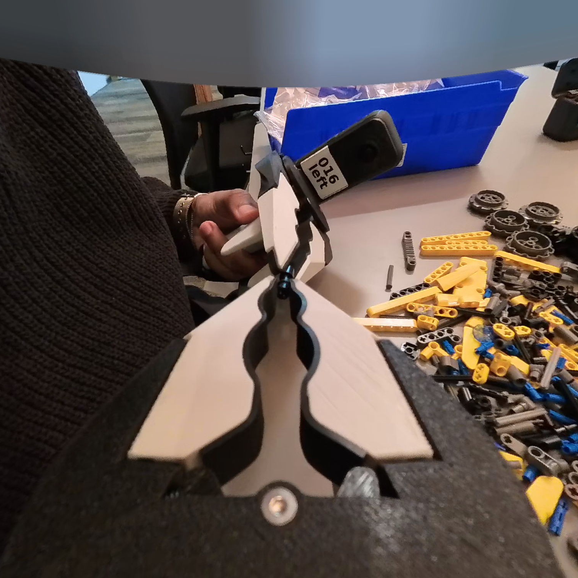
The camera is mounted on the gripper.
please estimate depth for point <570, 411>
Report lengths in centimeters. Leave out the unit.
19
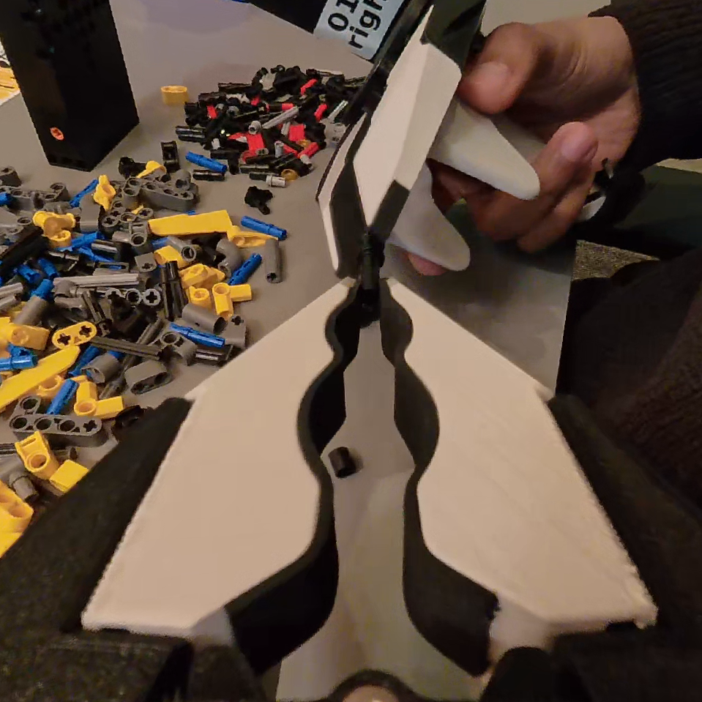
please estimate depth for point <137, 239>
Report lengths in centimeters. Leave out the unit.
27
